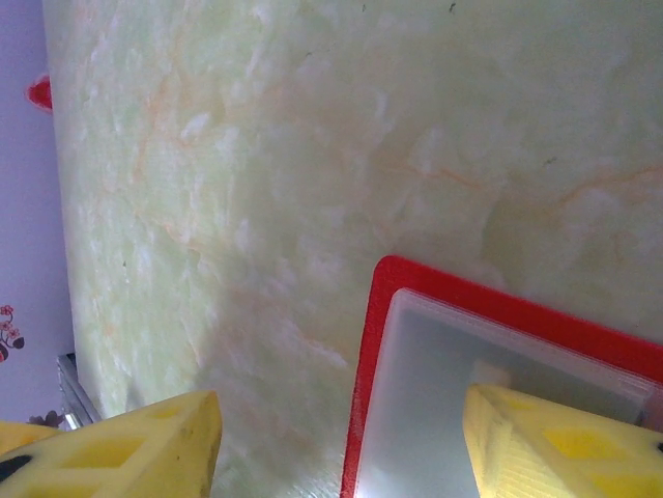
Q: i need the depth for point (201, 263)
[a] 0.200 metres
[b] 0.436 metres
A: a
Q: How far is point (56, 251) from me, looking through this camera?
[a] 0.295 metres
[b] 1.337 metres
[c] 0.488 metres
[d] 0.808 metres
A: c
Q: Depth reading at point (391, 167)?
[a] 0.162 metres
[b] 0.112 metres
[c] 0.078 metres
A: b
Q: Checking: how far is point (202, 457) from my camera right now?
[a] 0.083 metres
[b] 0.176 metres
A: a
